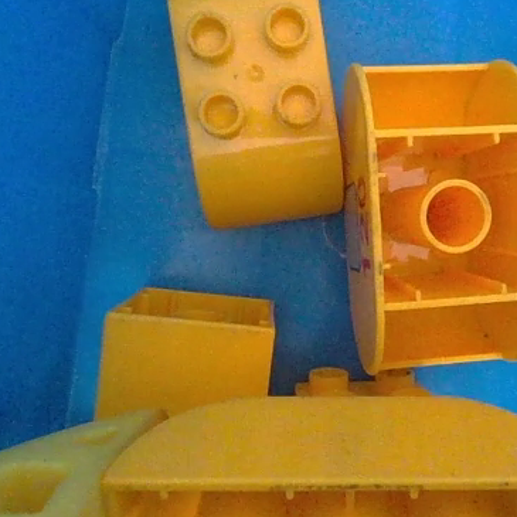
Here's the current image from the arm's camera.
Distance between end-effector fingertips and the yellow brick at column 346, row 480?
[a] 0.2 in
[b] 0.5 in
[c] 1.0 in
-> [c]
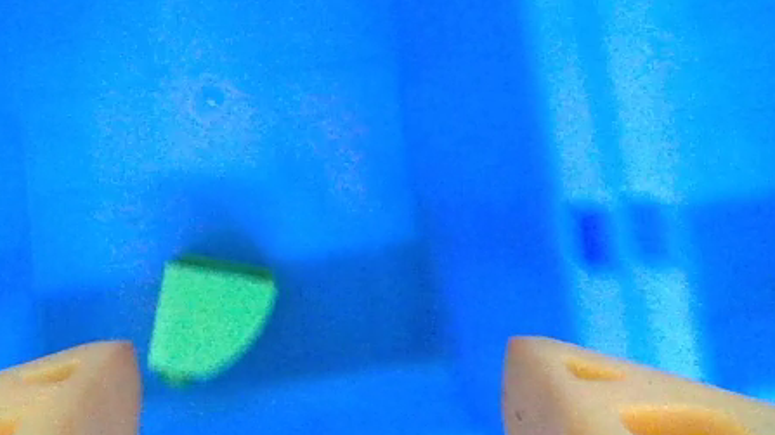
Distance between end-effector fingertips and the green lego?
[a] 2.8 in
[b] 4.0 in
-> [b]
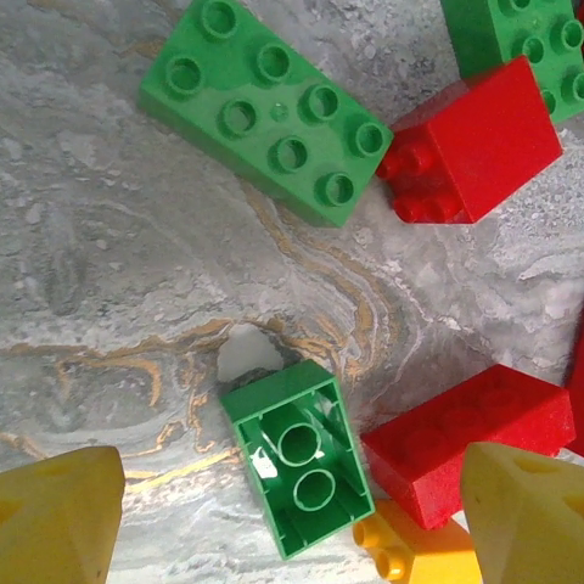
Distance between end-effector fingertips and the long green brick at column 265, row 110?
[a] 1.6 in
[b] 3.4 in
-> [b]
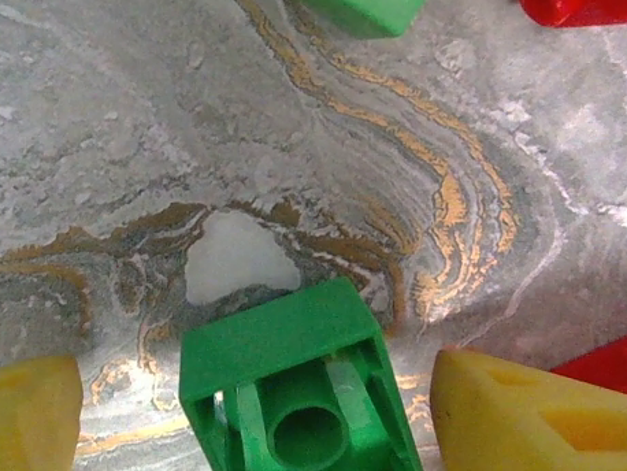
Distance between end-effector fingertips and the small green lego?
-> 0.4 in.
